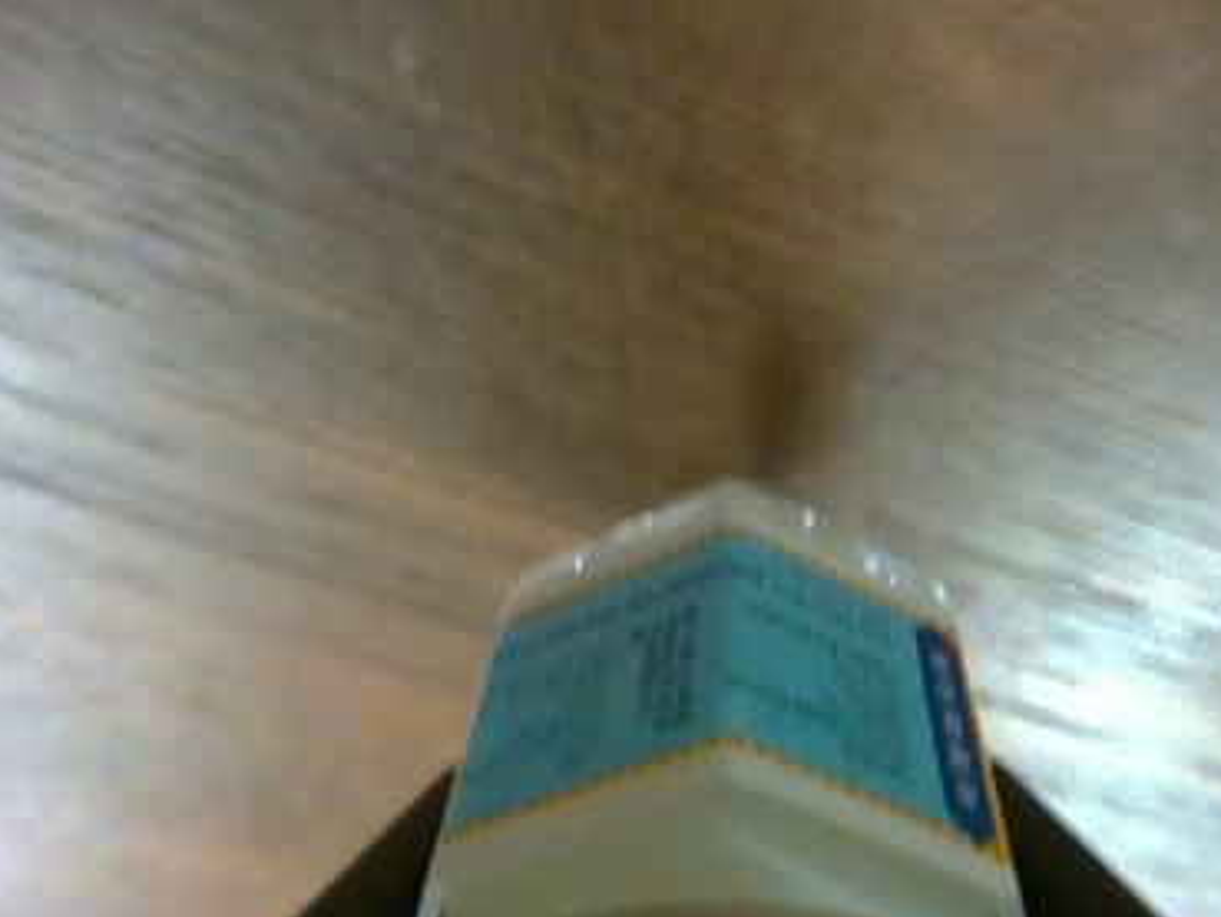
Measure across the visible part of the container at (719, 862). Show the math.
Actual span: about 3.7 cm
Edges: (464, 756), (984, 756)
Span in pixels = 984 - 464 = 520 px
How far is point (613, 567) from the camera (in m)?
0.09
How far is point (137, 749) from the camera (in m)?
0.15
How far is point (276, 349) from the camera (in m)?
0.11
